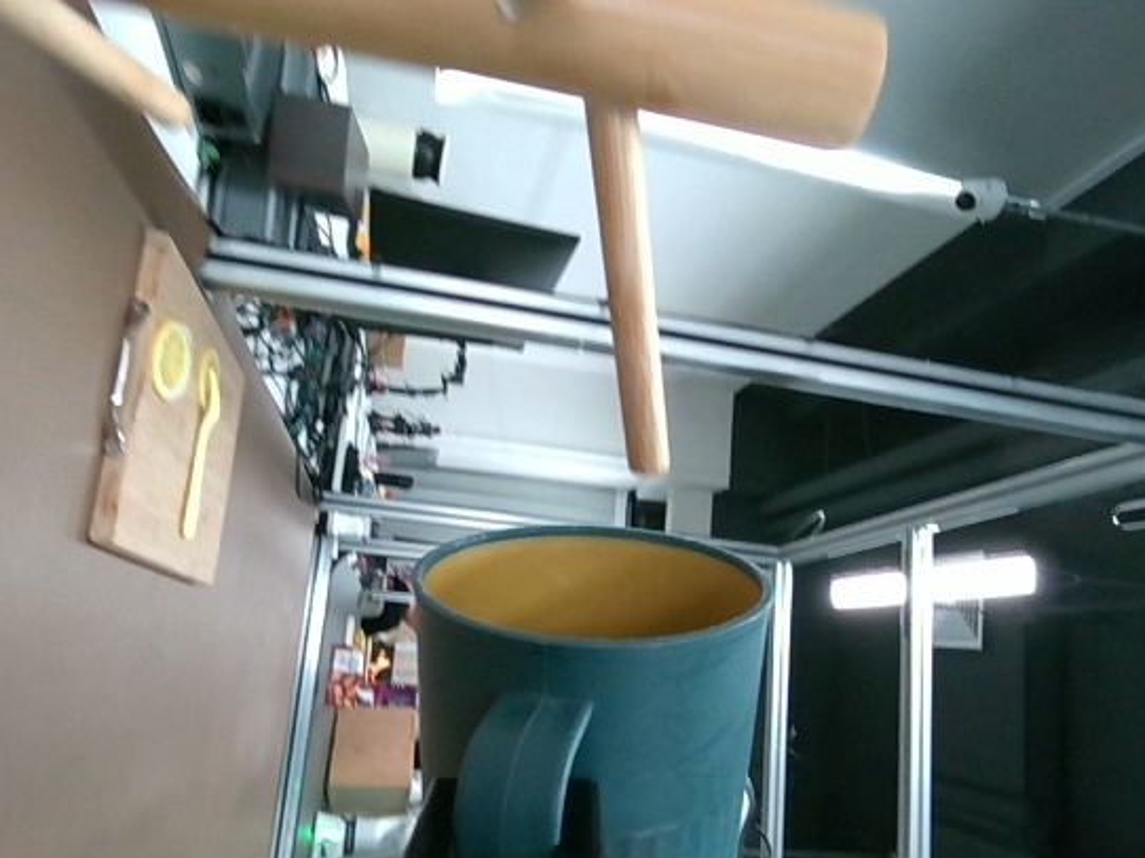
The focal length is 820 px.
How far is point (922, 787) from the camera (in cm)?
148.3
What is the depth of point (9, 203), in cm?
41.5
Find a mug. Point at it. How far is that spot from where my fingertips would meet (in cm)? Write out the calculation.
Where the fingertips would meet: at (512, 826), depth ≈ 16.4 cm
Mug: at (588, 654), depth ≈ 14.4 cm
Ahead = object depth - fingertip depth = 14.4 - 16.4 = -2.0 cm
Right of the fingertips ≈ 1.5 cm
Down from the fingertips ≈ -3.8 cm
Total distance = √(ahead² + right² + down²) = √((-2.0)² + 1.5² + (-3.8)²) = 4.5 cm
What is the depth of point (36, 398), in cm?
47.0
